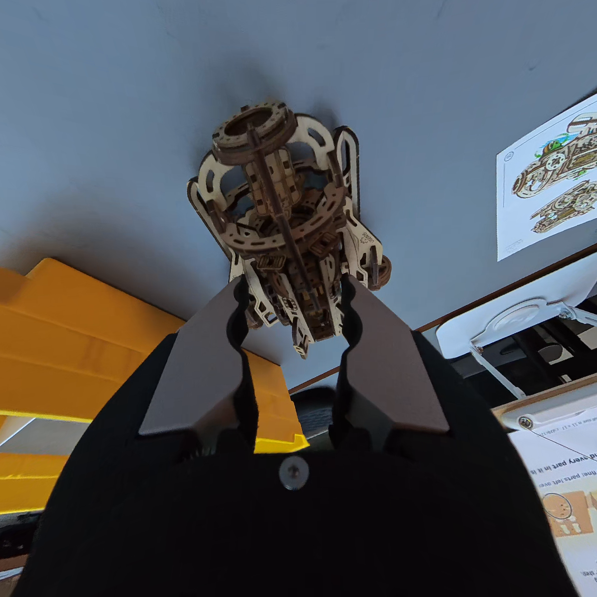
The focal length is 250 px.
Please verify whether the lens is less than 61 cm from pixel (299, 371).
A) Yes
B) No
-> A
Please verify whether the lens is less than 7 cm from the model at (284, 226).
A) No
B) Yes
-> A
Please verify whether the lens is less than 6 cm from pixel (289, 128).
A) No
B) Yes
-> A
